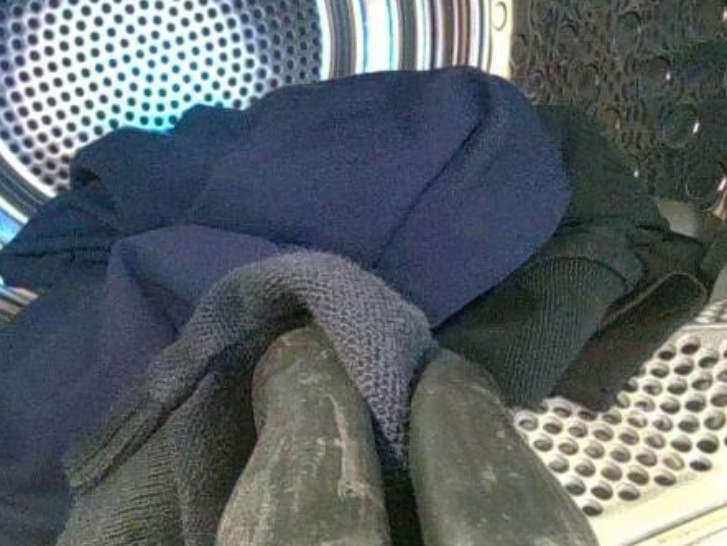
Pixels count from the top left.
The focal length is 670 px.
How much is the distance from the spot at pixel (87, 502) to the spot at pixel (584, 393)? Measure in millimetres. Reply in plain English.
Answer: Taking depth into account, the spot at pixel (87, 502) and the spot at pixel (584, 393) are 142 mm apart.
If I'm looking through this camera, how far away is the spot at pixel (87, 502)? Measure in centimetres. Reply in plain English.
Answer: The spot at pixel (87, 502) is at a depth of 10 cm.
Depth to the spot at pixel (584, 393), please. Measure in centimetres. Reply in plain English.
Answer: The spot at pixel (584, 393) has a depth from the camera of 20 cm.
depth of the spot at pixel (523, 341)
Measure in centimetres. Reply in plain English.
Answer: Relative to the camera, the spot at pixel (523, 341) sits at a depth of 20 cm.
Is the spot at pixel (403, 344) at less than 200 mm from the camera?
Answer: yes
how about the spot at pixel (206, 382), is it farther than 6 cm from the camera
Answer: yes
